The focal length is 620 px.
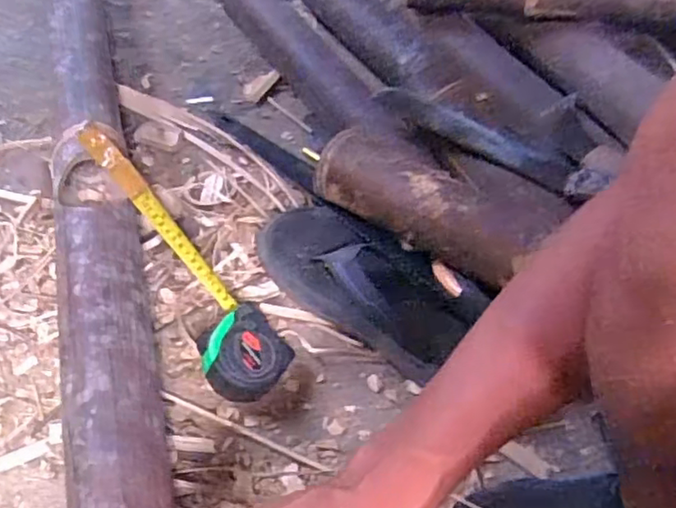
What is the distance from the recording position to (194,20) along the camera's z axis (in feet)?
3.006

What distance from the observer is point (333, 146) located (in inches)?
25.85

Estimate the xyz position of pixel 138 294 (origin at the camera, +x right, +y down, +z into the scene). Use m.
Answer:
(-0.179, 0.036, 0.532)

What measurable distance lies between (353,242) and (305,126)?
21.7 cm

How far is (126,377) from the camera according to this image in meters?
0.471

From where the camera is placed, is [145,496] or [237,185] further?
[237,185]

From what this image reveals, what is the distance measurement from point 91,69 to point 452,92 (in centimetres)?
40.1

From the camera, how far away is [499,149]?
680 millimetres

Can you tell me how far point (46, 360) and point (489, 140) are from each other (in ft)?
1.648

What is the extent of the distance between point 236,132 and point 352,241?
0.238 metres

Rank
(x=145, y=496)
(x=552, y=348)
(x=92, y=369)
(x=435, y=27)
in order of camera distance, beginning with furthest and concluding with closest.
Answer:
(x=435, y=27) > (x=92, y=369) > (x=145, y=496) > (x=552, y=348)

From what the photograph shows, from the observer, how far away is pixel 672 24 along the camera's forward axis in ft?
2.523

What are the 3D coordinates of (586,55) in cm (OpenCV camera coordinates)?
(27.0, -21.9, 79.2)

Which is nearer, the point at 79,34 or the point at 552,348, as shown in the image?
the point at 552,348

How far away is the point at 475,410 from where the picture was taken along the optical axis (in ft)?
1.106

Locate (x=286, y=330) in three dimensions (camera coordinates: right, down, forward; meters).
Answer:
(-0.055, 0.080, 0.637)

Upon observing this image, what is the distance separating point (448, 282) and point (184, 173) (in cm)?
34.0

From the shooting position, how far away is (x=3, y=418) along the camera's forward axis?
528 mm

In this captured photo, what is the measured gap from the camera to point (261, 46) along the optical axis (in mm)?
866

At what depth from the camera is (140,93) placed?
808 millimetres

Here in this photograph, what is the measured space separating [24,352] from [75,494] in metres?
0.218

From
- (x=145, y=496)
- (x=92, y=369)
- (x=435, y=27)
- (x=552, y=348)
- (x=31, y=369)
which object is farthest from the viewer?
(x=435, y=27)

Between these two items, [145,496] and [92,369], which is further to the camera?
[92,369]
